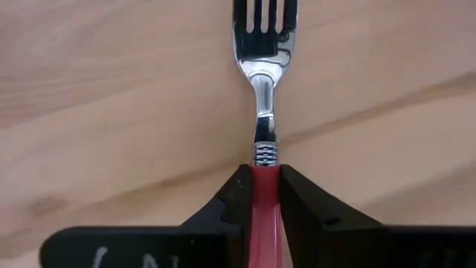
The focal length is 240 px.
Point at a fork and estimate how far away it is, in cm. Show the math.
Location: (263, 49)
Edges: (265, 32), (265, 165)
Size in the image = 165 - 32 = 133 px
Physical size: about 6.4 cm
Distance = focal length * physical size / size in the image = 240 * 6.4 / 133 = 11.5 cm
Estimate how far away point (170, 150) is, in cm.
12.9
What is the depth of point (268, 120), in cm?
11.0
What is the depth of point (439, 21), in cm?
13.5
